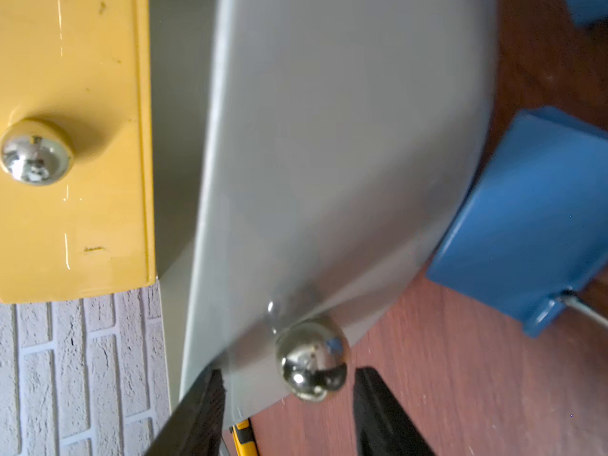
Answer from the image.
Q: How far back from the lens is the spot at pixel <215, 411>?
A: 0.081m
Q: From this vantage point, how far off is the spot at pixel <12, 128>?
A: 0.108m
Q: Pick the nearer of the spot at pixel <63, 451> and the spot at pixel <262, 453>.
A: the spot at pixel <262, 453>
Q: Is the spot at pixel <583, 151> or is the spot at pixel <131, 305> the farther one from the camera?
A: the spot at pixel <131, 305>
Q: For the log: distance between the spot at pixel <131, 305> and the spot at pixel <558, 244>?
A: 0.636m
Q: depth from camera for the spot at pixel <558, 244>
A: 0.080m
